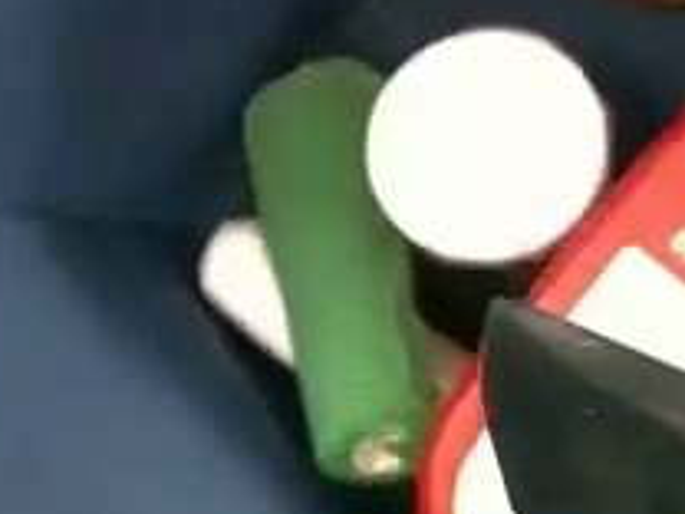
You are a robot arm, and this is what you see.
depth from camera for point (x=472, y=288)
Answer in a sentence.
=> Relative to the camera, point (x=472, y=288) sits at a depth of 225 mm.
How long would a straight line from point (x=535, y=275) to point (x=406, y=495) be? Answer in a sentence.
=> The Euclidean distance from point (x=535, y=275) to point (x=406, y=495) measures 65 mm.
Estimate how far from the lens point (x=255, y=354) is. Answer in a sentence.
=> From where the picture was taken, point (x=255, y=354) is about 273 mm away.
Between point (x=571, y=182) and point (x=120, y=116), what's closest to the camera? Answer in a sentence.
=> Comparing how far point (x=571, y=182) and point (x=120, y=116) are from the camera, the nearer is point (x=571, y=182).
How far from the camera would you say point (x=406, y=495) is? Answer in a sentence.
=> The z-distance from the camera to point (x=406, y=495) is 253 mm.
